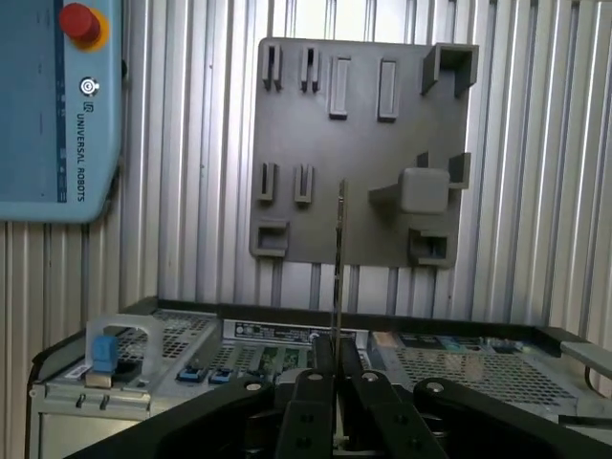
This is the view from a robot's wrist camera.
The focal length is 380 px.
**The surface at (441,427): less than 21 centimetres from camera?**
Yes.

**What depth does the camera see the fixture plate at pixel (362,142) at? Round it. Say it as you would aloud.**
Thirty-seven centimetres.

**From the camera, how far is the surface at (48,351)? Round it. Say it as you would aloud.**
Twenty-three centimetres.

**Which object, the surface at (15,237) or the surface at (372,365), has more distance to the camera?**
The surface at (15,237).

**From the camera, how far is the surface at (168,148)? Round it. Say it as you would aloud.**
Thirty-eight centimetres.

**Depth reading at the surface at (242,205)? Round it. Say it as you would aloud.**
Thirty-eight centimetres.

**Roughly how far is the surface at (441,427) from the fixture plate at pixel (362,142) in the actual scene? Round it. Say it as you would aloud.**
Thirty centimetres.

